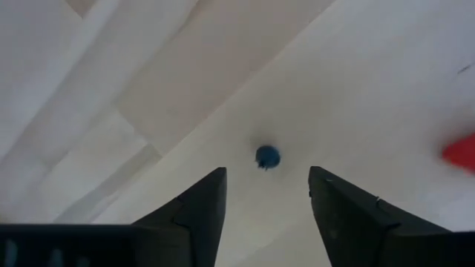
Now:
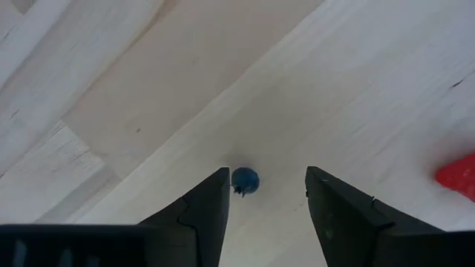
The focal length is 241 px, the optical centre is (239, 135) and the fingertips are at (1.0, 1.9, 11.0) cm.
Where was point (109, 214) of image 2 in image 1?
[151, 186]
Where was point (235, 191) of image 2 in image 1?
[258, 166]
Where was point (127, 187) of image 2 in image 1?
[166, 163]
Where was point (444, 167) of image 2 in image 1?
[450, 146]
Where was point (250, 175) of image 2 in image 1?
[272, 152]
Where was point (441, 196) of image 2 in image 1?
[448, 173]
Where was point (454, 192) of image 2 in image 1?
[460, 168]
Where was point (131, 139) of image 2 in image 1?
[169, 121]
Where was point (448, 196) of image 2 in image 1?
[454, 173]
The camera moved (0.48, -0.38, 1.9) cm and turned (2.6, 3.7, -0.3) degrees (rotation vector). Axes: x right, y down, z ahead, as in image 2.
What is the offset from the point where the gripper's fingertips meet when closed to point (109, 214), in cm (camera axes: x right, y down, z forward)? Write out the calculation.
In image 1: (151, 186)
Lens distortion: small
Corrected for the turn = (151, 186) rotated by (-2.6, -3.7, 0.3) degrees = (132, 199)
Shift in x = 132 − 109 = 23 px
Pixels from centre = 132 − 239 = -107 px
Depth = (focal length × move right − pixels from centre × move ahead) ÷ shift = (241 × 0.48 − (-107) × 1.9) ÷ 23 = (115.68 − (-203.3)) ÷ 23 = 318.98 ÷ 23 = 13.9 cm
Right of the camera = (x − centre x) × depth ÷ focal length = (109 − 239) × 13.9 ÷ 241 = -7.5 cm
Down from the camera = (y − centre y) × depth ÷ focal length = (214 − 135) × 13.9 ÷ 241 = 4.6 cm
Offset = (right, down, depth) − fingertips = (-7.5, 4.6, 13.9) − (1.0, 1.9, 11.0) = (-8.5, 2.7, 2.9) cm
Is that point where the fingertips would close? no
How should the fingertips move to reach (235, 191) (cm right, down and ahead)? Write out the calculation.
In image 1: (258, 166)
Lens distortion: small
Corrected for the turn = (258, 166) rotated by (-2.6, -3.7, 0.3) degrees = (242, 177)
Shift in y = 177 − 191 = -14 px
Pixels from centre = 177 − 135 = 42 px
Depth = (focal length × move down − pixels from centre × move ahead) ÷ shift = (241 × (-0.38) − 42 × 1.9) ÷ (-14) = (-91.58 − 79.8) ÷ (-14) = -171.38 ÷ (-14) = 12.2 cm
Right of the camera = (x − centre x) × depth ÷ focal length = (235 − 239) × 12.2 ÷ 241 = -0.2 cm
Down from the camera = (y − centre y) × depth ÷ focal length = (191 − 135) × 12.2 ÷ 241 = 2.8 cm
Offset = (right, down, depth) − fingertips = (-0.2, 2.8, 12.2) − (1.0, 1.9, 11.0) = (-1.2, 0.9, 1.2) cm
Is that point where the fingertips would close? maybe
